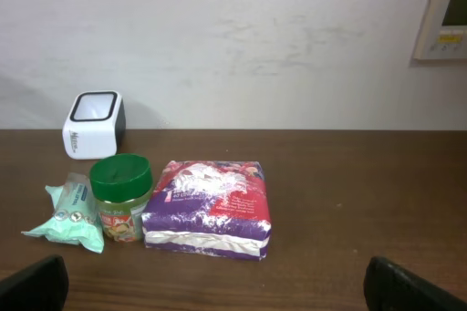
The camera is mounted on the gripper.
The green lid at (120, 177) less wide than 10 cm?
Yes
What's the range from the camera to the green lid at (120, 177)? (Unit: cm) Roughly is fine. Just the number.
31
